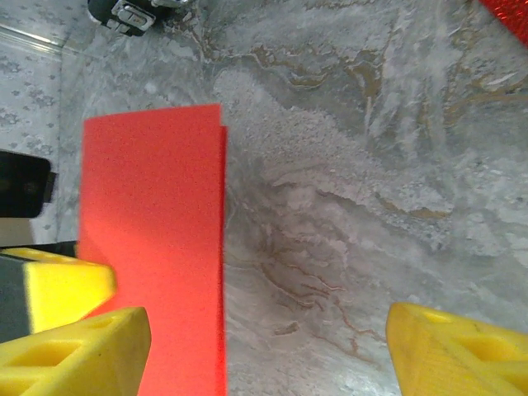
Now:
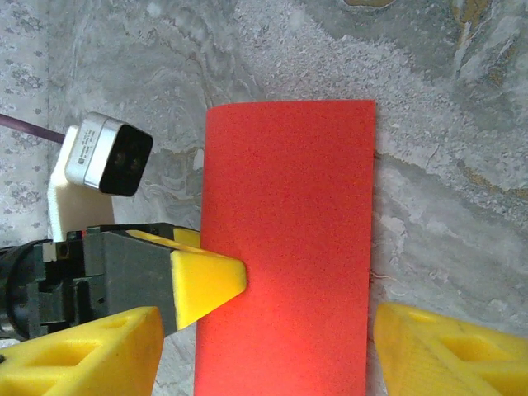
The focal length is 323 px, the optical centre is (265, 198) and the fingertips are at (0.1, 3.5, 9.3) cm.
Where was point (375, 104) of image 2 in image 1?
[317, 155]
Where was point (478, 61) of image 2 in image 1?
[379, 122]
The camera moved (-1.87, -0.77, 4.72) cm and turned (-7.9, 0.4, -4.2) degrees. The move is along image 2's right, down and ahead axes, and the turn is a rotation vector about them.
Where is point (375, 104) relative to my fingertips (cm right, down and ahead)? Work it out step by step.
Match in image 1: (317, 155)
Lens distortion: small
With the camera's turn undone = (317, 155) rotated by (7.9, -0.4, 4.2) degrees = (321, 113)
Shift in x = 321 - 375 = -54 px
Pixels from centre = 321 - 265 = 56 px
Depth = (focal length × move right - pixels from centre × move ahead) / shift = (323 × (-1.87) - 56 × 4.72) / (-54) = (-604.01 - 264.32) / (-54) = -868.33 / (-54) = 16.1 cm
Right of the camera = (x - centre x) × depth / focal length = (375 - 265) × 16.1 / 323 = 5.5 cm
Down from the camera = (y - centre y) × depth / focal length = (104 - 198) × 16.1 / 323 = -4.7 cm
From the fingertips = (right, down, depth) - fingertips = (5.5, -4.7, 16.1) - (0.1, 3.5, 9.3) = (5.4, -8.2, 6.8) cm
Between the fingers? no
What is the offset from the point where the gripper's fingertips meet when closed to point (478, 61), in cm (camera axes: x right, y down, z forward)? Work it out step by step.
Match in image 1: (379, 122)
Lens distortion: small
With the camera's turn undone = (379, 122) rotated by (7.9, -0.4, 4.2) degrees = (388, 82)
Shift in x = 388 - 478 = -90 px
Pixels from centre = 388 - 265 = 123 px
Depth = (focal length × move right - pixels from centre × move ahead) / shift = (323 × (-1.87) - 123 × 4.72) / (-90) = (-604.01 - 580.56) / (-90) = -1184.57 / (-90) = 13.2 cm
Right of the camera ≈ 8.9 cm
Down from the camera ≈ -5.6 cm
From the fingertips = (right, down, depth) - fingertips = (8.9, -5.6, 13.2) - (0.1, 3.5, 9.3) = (8.8, -9.1, 3.9) cm
Between the fingers? no
